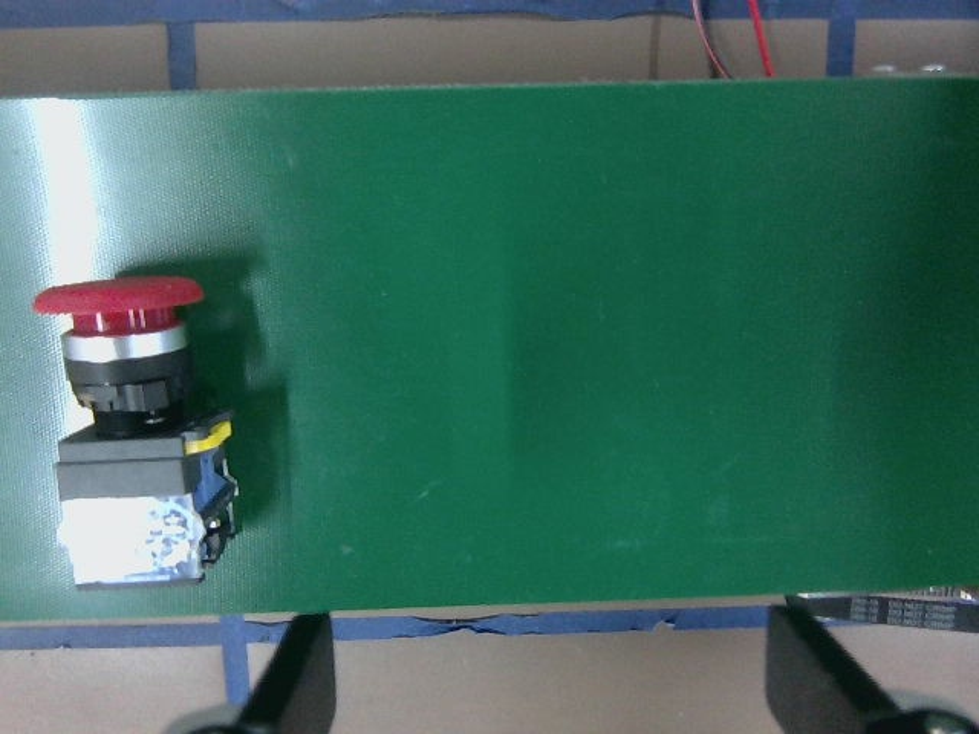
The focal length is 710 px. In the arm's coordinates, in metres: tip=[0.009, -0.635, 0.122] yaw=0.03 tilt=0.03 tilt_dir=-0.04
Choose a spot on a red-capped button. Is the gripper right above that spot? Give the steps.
Red-capped button: pixel (124, 305)
Spot straight below the gripper: (527, 539)
Error right in the image ≈ -0.101 m
Error up in the image ≈ 0.073 m
Image right, in the arm's axes = (cos(yaw), sin(yaw)) = (cos(0.03), sin(0.03)) = (1.000, 0.030)
Image up, in the arm's axes = (-sin(yaw), cos(yaw)) = (-0.030, 1.000)
Move = error right · image right + error up · image up = -0.101 · (1.000, 0.030) + 0.073 · (-0.030, 1.000) = (-0.103, 0.070) m
Goal = tip + move = (0.009, -0.635) + (-0.103, 0.070) = (-0.094, -0.565) m
Distance to move = √((-0.103)² + 0.070²) = 0.125 m
Lined up (within 0.02 m)? 0.125 ≥ 0.02, so no
